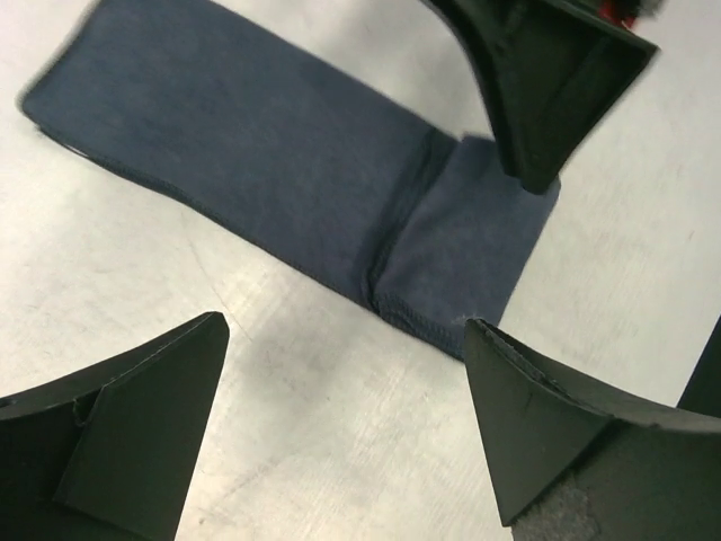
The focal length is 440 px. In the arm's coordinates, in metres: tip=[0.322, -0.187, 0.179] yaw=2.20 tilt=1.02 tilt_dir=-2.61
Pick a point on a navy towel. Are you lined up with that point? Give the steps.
Navy towel: pixel (181, 96)
Spot straight below the gripper: (318, 329)
Offset right in the image: about -0.102 m
Offset up in the image: about 0.164 m
Image right, in the arm's axes = (cos(yaw), sin(yaw)) = (cos(2.20), sin(2.20)) = (-0.589, 0.808)
Image up, in the arm's axes = (-sin(yaw), cos(yaw)) = (-0.808, -0.589)
Move = offset right * image right + offset up * image up = -0.102 * (-0.589, 0.808) + 0.164 * (-0.808, -0.589) = (-0.072, -0.179) m
Target = tip + move = (0.322, -0.187) + (-0.072, -0.179) = (0.250, -0.366) m
Distance to move = sqrt((-0.072)^2 + (-0.179)^2) = 0.193 m
Lined up (within 0.02 m)? 0.193 >= 0.02, so no
